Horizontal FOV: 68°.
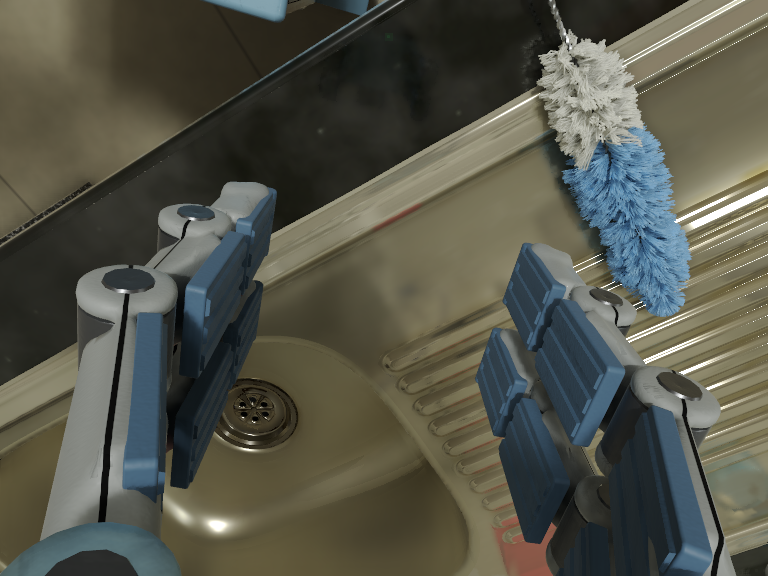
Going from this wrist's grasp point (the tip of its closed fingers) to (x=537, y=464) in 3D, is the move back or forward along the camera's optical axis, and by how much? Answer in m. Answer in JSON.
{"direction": "back", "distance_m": 0.026}

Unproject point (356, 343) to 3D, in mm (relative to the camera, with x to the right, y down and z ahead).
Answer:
(-20, 40, 411)

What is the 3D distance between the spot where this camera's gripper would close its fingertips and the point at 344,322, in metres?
0.256

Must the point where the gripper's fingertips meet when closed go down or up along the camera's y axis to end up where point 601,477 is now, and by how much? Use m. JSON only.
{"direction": "down", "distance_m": 0.031}

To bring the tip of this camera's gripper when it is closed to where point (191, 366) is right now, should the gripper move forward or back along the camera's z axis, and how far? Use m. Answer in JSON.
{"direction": "back", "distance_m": 0.046}

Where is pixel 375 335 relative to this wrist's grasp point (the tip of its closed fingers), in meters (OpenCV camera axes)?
(-0.006, 0.026, 0.259)

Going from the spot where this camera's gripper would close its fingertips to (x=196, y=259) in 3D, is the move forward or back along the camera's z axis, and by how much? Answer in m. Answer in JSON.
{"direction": "back", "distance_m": 0.042}

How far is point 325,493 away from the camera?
72.1 centimetres

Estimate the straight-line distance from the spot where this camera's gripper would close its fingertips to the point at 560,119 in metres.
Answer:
0.201

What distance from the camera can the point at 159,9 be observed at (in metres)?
1.063

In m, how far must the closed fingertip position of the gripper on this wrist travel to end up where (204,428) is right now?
0.053

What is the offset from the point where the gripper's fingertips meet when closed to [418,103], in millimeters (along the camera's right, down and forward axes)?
(20, -115, 179)

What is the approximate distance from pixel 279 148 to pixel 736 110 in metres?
0.273

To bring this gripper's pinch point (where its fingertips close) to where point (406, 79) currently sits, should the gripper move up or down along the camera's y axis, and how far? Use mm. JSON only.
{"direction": "up", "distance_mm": 127}

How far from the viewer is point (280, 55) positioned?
43.42 inches

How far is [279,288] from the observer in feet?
1.275

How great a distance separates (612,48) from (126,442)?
33.1 centimetres

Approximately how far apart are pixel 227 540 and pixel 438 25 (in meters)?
0.677

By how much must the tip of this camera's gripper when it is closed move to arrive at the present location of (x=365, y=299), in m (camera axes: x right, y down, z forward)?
(-0.013, -0.001, 0.245)

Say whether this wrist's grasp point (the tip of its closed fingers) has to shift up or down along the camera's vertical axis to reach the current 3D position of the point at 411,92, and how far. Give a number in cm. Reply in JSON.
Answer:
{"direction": "up", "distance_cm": 12.1}
